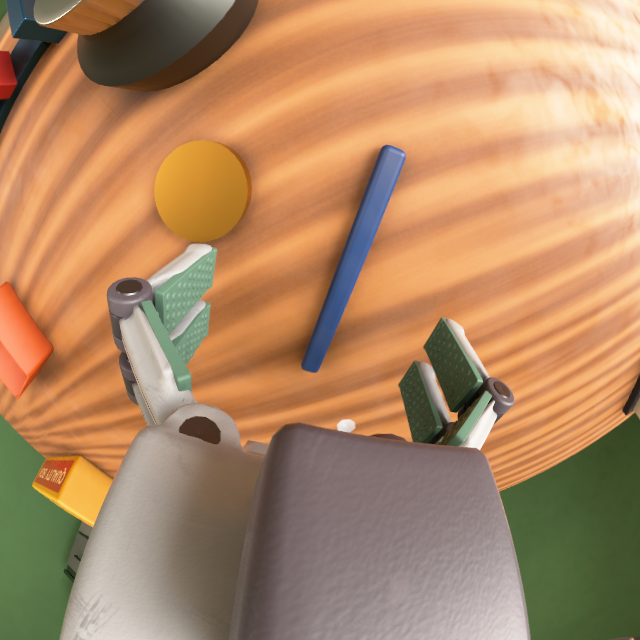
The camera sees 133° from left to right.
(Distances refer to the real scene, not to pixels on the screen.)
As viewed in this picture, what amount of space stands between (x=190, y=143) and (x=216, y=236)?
0.057m

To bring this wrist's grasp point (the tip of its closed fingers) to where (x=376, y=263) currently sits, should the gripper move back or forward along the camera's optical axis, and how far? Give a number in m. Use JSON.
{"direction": "forward", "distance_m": 0.026}

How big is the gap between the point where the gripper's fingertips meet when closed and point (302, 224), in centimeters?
6.0

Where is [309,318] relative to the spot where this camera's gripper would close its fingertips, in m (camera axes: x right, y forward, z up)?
(-0.007, 0.050, 0.004)

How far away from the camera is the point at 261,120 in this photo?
0.118 m

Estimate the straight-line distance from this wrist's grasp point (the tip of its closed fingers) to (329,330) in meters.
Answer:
0.043

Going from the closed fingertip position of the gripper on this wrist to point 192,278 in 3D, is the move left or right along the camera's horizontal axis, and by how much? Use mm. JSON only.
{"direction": "left", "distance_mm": 49}

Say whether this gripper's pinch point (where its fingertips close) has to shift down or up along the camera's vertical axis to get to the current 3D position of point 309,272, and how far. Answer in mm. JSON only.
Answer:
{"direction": "up", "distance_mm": 32}

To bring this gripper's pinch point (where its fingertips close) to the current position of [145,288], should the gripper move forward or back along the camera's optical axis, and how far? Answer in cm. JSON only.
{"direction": "back", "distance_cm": 6.1}

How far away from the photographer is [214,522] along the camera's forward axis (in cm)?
3.2

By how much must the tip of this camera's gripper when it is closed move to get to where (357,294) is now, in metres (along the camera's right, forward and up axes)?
(0.024, 0.038, 0.019)

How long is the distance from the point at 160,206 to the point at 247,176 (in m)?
0.057

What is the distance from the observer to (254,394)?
0.758ft

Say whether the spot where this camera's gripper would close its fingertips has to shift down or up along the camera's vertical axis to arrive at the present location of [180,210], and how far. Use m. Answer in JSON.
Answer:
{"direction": "up", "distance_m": 0.066}

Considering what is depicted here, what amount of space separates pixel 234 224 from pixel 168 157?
0.058m

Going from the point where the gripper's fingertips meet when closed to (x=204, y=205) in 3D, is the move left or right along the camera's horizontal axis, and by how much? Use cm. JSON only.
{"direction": "left", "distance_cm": 6.5}

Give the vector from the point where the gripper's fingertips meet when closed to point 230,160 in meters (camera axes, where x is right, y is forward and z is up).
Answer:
(-0.047, -0.013, 0.087)

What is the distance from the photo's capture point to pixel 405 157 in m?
0.120

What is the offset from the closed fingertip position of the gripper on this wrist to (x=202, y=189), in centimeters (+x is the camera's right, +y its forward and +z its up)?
(-6.5, -0.5, 7.5)

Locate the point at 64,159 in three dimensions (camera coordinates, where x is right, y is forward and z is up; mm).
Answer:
(-191, 116, 120)
